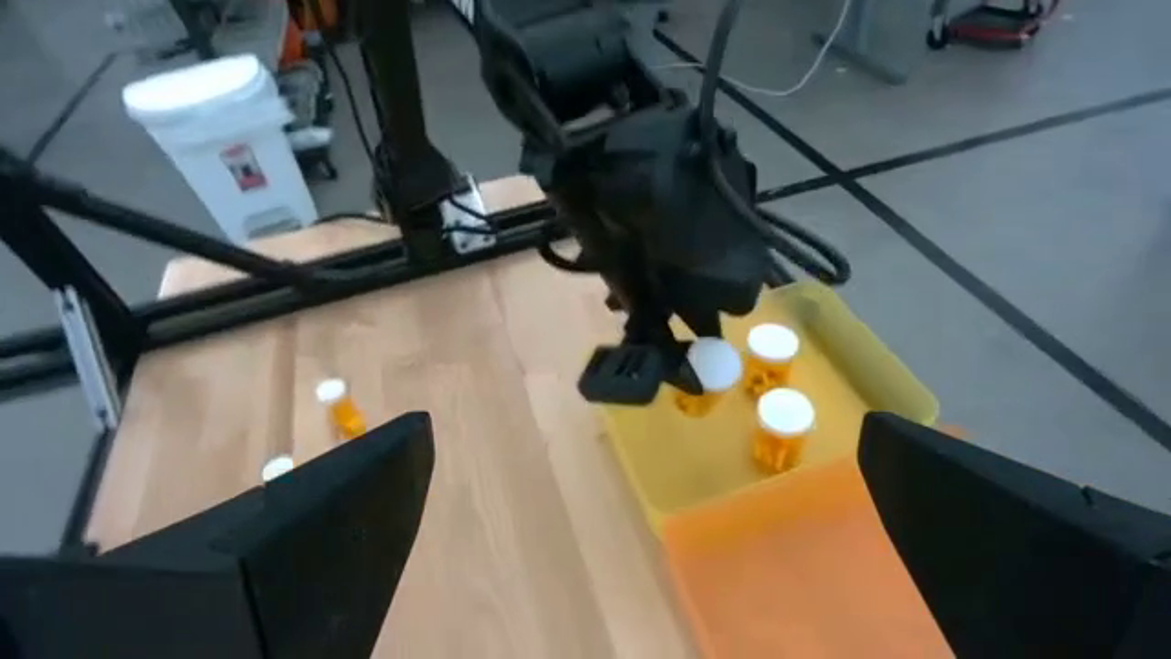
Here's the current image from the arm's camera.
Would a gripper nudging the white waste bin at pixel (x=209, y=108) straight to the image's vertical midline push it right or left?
Right.
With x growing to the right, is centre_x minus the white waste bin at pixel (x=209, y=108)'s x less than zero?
No.
